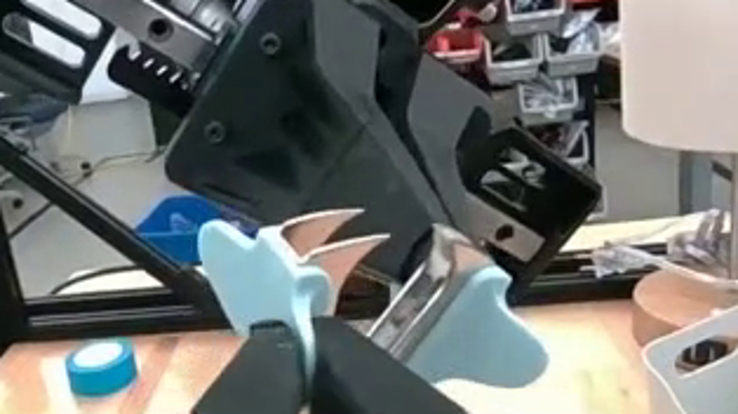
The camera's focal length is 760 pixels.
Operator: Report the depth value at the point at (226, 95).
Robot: around 17.9 cm
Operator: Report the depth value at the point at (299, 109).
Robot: around 18.1 cm
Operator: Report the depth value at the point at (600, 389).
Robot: around 59.1 cm
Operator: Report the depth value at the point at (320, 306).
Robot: around 11.2 cm
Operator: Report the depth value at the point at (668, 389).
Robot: around 45.4 cm
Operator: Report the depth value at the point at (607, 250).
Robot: around 72.5 cm
